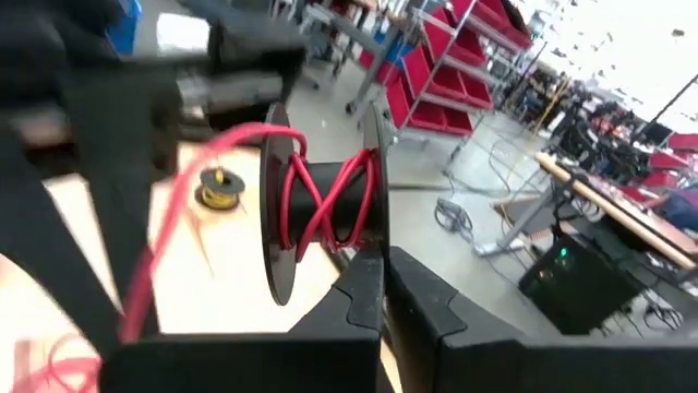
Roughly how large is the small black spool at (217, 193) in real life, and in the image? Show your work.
Real span ≈ 6.3 cm
Endpoints: (212, 209), (226, 170)
Span in the image = sqrt((226 - 212)^2 + (209 - 170)^2) = 41 px
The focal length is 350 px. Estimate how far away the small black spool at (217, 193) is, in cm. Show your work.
Depth = focal length * real span / span in the image = 350 * 6.3 / 41 = 53.8 cm
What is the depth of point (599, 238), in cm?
207.0
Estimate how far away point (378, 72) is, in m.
3.40
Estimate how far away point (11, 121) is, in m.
0.10
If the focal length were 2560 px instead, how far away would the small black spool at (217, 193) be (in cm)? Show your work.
Depth = focal length * real span / span in the image = 2560 * 6.3 / 41 = 393.4 cm
